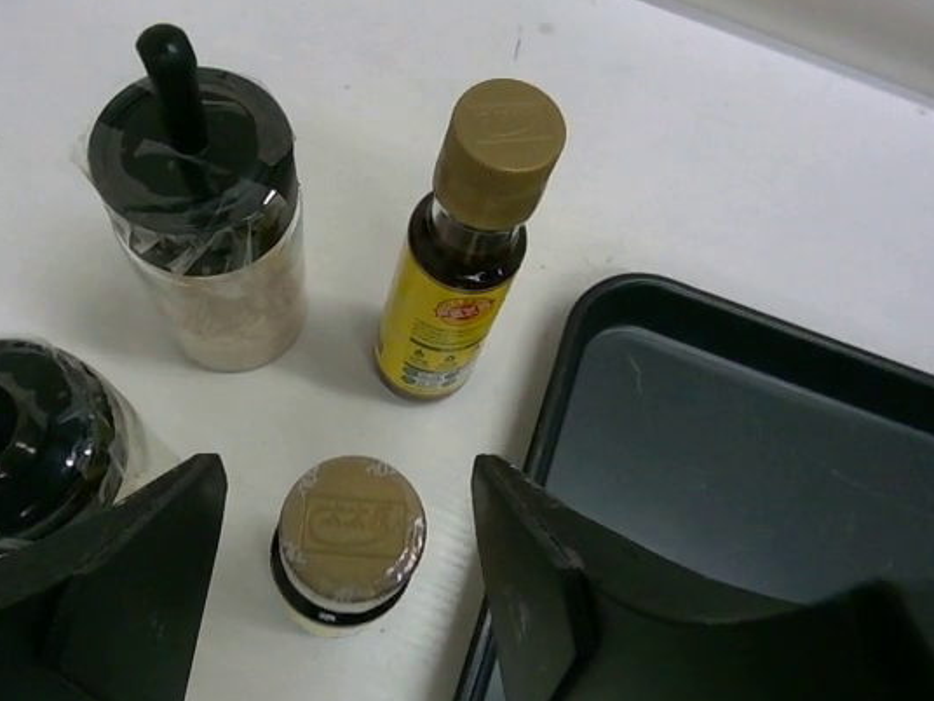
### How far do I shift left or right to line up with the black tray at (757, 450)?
Right: 17.9 centimeters.

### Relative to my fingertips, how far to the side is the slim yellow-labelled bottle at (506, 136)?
Right: 3.8 centimeters.

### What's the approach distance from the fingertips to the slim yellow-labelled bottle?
6.7 centimeters.

